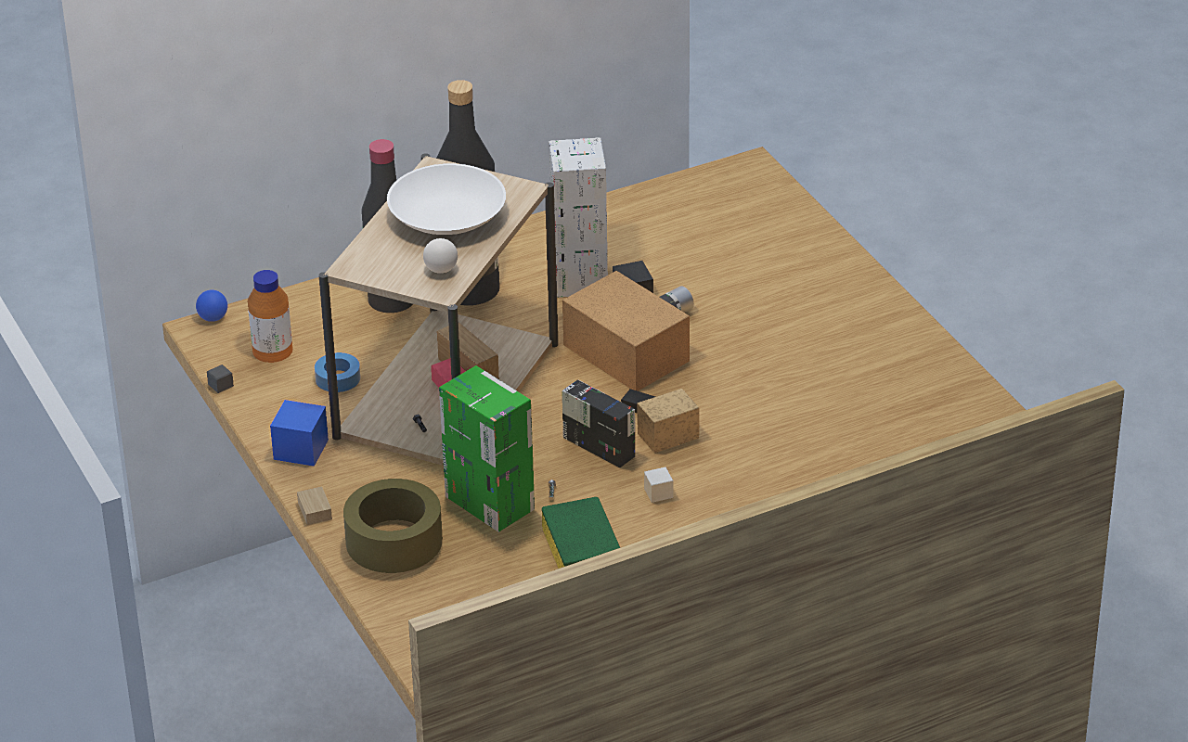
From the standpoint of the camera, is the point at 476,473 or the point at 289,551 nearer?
the point at 476,473

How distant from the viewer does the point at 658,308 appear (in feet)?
12.51

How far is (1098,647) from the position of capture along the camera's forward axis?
14.177 feet

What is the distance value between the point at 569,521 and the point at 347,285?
37.2cm

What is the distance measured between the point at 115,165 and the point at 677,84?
2.725 ft

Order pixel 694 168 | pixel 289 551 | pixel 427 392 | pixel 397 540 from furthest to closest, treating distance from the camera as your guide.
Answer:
pixel 289 551, pixel 694 168, pixel 427 392, pixel 397 540

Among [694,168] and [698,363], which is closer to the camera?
[698,363]

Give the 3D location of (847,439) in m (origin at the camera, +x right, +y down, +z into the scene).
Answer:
(0.302, 0.081, 3.717)

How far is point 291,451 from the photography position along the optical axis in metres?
3.69

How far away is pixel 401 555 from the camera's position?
352.3 centimetres

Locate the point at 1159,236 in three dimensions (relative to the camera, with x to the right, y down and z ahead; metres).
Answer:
(0.923, -0.220, 5.104)

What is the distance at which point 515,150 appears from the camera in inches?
170.59

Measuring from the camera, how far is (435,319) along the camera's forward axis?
12.809ft

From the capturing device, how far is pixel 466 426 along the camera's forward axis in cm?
353.9

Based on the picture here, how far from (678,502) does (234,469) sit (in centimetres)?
99.4

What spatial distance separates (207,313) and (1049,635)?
1.11 m

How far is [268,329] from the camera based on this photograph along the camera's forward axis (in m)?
3.82
